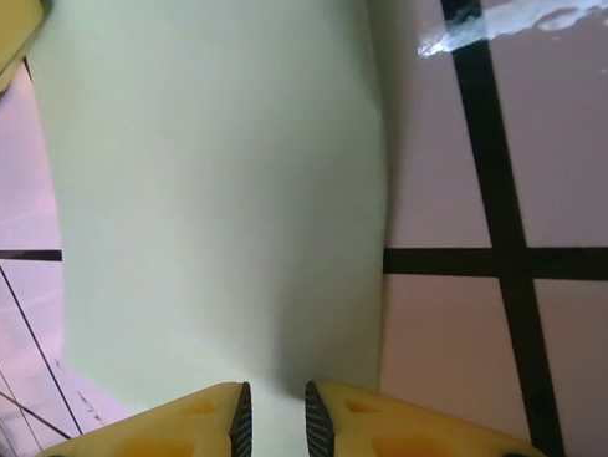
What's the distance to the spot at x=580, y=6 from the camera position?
approx. 45 mm
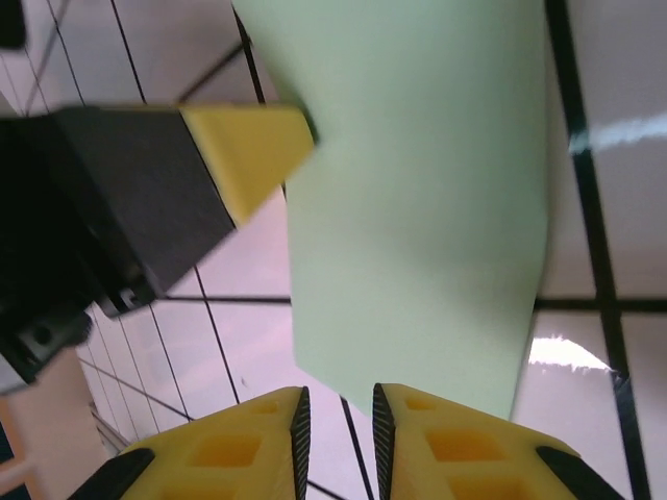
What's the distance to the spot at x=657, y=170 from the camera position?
approx. 77 mm
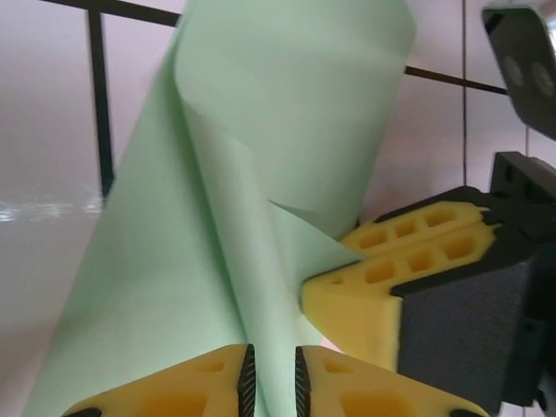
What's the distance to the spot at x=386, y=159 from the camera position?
approx. 186 mm
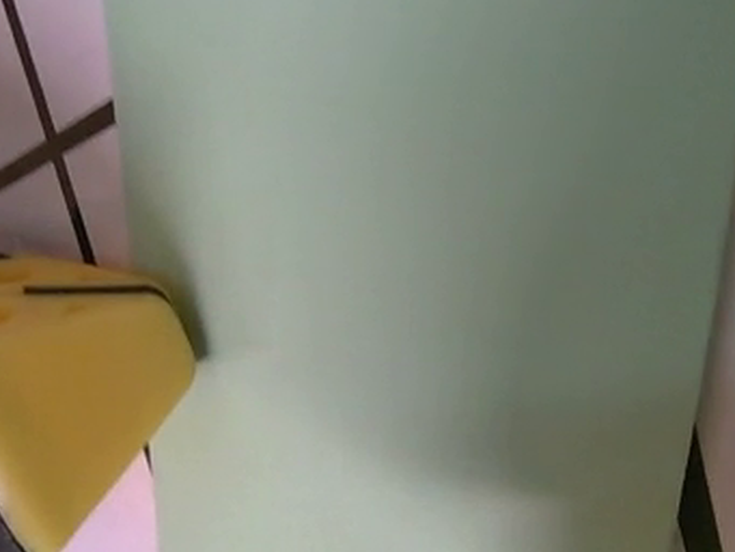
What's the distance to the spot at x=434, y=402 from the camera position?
approx. 108 mm
